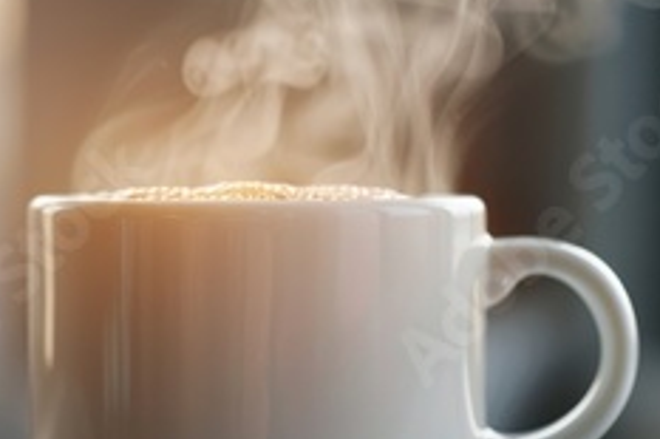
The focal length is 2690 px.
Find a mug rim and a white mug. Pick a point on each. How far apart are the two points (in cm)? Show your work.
Mug rim: at (256, 205), depth ≈ 50.3 cm
White mug: at (284, 383), depth ≈ 50.4 cm
Difference in the image plane ≈ 3.4 cm
Depth difference = 50.4 - 50.3 = 0.1 cm
Distance = √(difference in the image plane² + depth difference²) = √(3.4² + 0.1²) = 3.4 cm
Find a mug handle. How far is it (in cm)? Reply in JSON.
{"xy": [610, 361], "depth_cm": 52.9}
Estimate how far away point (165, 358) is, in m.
0.508
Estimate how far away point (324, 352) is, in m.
0.505
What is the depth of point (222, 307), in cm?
50.4
